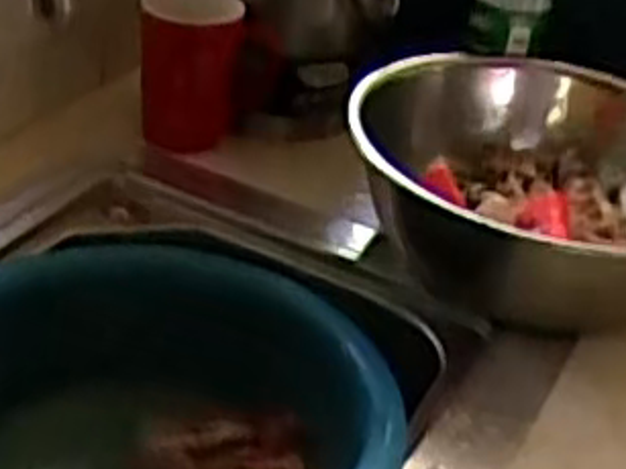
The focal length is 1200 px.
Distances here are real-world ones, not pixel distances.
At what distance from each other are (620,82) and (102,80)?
43.5 centimetres

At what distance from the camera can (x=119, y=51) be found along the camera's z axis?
3.440 ft

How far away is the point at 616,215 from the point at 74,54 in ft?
1.53

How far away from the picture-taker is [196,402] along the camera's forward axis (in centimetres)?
82.3

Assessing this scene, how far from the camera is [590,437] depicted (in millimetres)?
751

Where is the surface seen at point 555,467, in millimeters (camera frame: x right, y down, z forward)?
(140, 136, 725)

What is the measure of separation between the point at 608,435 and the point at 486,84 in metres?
0.33

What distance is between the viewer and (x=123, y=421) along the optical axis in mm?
823

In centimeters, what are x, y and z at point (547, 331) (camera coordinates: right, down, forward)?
(15.7, 6.5, 83.9)

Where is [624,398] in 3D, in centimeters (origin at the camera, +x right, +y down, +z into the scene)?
(19.7, 10.4, 79.8)

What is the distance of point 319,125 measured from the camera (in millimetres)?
1001

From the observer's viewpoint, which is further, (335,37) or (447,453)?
(335,37)

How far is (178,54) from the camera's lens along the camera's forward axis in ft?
3.14

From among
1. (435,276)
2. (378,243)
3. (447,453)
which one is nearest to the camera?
(447,453)

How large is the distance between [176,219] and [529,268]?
0.27 meters

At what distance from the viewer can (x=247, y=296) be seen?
2.669 ft

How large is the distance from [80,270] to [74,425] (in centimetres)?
11.9

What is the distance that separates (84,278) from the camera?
0.77 metres

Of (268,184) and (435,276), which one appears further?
(268,184)

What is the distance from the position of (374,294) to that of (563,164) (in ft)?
0.69

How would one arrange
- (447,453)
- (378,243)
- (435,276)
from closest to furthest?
(447,453)
(435,276)
(378,243)

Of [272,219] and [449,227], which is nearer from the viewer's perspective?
[449,227]

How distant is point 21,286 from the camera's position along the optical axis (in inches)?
30.04
